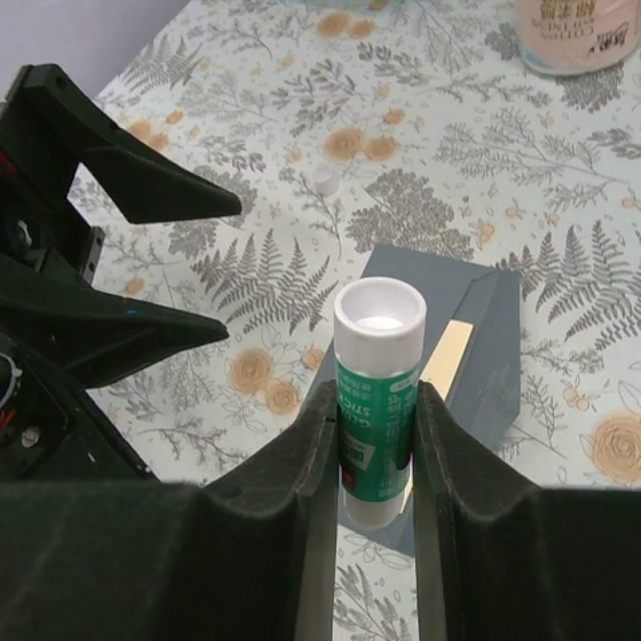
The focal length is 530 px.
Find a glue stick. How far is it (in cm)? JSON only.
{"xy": [379, 313], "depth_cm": 11.2}
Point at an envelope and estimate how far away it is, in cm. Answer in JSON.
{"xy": [466, 293], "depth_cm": 41.0}
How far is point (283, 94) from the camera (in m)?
0.566
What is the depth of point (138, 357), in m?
0.279
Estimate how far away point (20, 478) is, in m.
0.462
